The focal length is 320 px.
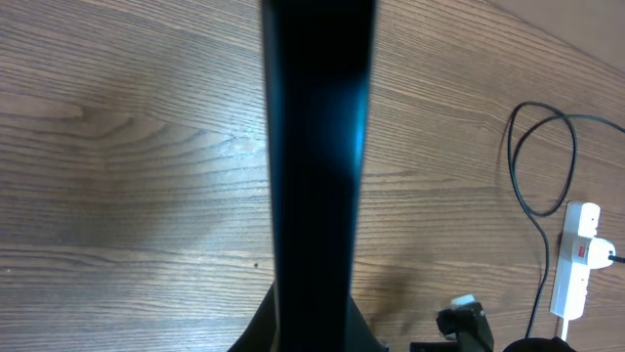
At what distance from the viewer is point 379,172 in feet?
1.304

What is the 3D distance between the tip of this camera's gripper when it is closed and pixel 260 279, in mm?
271

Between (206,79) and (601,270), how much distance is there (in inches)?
30.95

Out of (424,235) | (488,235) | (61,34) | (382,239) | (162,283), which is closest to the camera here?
(61,34)

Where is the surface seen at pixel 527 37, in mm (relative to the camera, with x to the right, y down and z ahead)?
(328, -212, 480)

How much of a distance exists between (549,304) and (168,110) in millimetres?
681

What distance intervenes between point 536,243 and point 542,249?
0.021 m

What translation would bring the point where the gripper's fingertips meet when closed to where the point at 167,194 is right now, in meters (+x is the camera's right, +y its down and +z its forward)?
(-0.140, -0.017, 0.209)

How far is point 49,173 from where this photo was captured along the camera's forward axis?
0.267 meters

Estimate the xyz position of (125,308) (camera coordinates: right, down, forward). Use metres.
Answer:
(-0.178, 0.125, 0.298)

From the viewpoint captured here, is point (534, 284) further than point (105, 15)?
Yes

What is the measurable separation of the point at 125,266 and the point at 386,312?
31.6cm

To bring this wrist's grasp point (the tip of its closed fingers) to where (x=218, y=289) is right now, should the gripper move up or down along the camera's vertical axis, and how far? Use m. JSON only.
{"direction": "down", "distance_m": 0.085}

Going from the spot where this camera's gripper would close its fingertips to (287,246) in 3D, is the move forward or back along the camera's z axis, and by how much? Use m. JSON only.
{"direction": "back", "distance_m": 0.042}

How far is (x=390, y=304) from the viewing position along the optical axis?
422mm

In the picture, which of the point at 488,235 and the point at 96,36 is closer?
the point at 96,36

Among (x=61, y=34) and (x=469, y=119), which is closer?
(x=61, y=34)

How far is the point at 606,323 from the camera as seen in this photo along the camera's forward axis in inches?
25.22

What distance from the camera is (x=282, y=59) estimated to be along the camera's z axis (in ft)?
0.141

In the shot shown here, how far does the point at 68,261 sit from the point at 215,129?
174mm

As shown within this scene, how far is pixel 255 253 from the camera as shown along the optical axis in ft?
1.128

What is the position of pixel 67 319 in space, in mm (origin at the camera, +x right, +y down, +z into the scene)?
(-220, 127, 281)

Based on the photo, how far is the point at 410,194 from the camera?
0.419m

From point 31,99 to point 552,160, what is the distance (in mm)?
691

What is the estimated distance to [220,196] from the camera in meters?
0.324

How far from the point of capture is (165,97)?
0.297 m

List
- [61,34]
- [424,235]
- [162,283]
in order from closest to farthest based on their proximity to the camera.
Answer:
[61,34]
[162,283]
[424,235]
